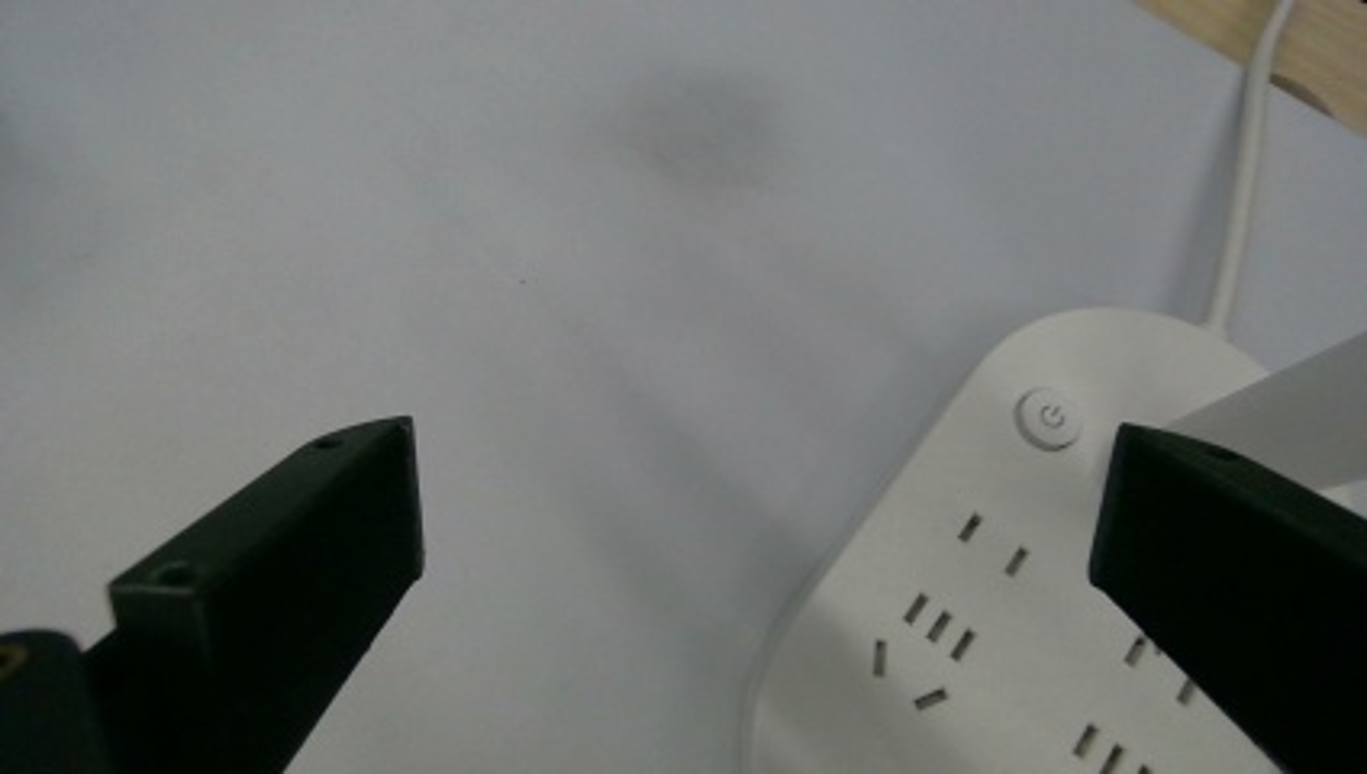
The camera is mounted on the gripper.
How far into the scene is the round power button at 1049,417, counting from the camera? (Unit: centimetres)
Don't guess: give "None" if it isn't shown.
17.8 cm

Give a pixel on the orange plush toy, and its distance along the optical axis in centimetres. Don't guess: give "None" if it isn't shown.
None

